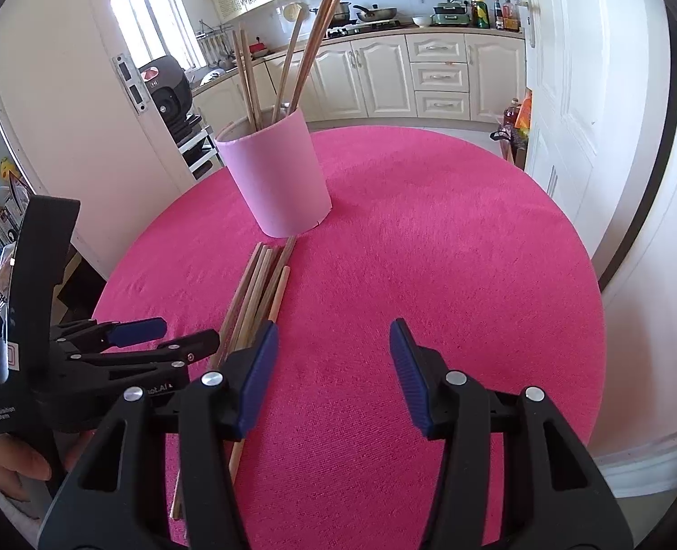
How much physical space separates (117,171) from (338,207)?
0.454 m

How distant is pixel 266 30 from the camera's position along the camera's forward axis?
1948mm

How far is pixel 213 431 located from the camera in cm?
5.9

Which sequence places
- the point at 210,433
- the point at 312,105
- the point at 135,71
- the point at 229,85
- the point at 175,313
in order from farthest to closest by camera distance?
the point at 312,105 → the point at 229,85 → the point at 135,71 → the point at 175,313 → the point at 210,433

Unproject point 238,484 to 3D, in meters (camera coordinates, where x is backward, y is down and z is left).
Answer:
(-0.130, 0.132, 0.061)

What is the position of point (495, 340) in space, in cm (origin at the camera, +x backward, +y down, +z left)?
(-15.2, 4.2, -9.8)

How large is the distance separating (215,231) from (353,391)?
9.56 inches

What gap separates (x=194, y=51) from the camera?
5.654ft

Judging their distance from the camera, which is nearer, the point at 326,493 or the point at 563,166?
the point at 326,493

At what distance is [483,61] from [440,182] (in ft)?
6.612

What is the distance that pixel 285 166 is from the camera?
0.692 ft

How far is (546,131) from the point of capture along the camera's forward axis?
59.2 cm

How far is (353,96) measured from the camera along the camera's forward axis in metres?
1.990

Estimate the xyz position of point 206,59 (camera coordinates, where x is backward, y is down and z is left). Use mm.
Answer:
(-1862, -2049, 1273)

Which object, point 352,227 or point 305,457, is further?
point 352,227

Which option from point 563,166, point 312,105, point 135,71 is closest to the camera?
point 135,71

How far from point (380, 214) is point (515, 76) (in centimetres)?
213.4

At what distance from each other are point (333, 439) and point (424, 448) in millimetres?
51

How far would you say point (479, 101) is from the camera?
162.6cm

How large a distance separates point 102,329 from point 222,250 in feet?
0.532

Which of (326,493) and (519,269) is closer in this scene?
(326,493)

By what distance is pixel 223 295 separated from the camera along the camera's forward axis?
23.5 cm

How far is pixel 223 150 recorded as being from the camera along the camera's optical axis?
196 millimetres
